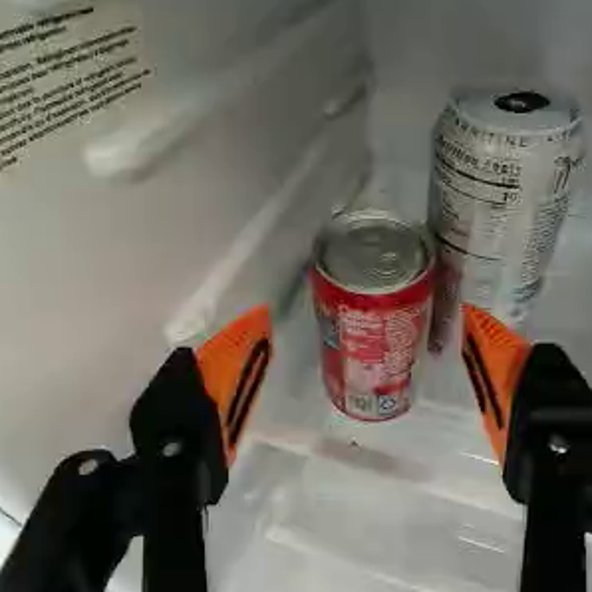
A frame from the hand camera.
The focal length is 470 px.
If a robot asked for the leftmost of the tall silver can at (x=499, y=205) and the small red can at (x=372, y=312) picked the tall silver can at (x=499, y=205), did it make a mistake? -> yes
Starting a slow downward pan at the top of the picture, which would a viewer see before the other: the small red can at (x=372, y=312) or the tall silver can at (x=499, y=205)? -> the tall silver can
Suppose the image is mirrored top-to-bottom; is the tall silver can at (x=499, y=205) then positioned lower in it than the small red can at (x=372, y=312)? -> yes
If I drag the tall silver can at (x=499, y=205) straight toward the small red can at (x=372, y=312), which way does it move in the image, right or left? -> left
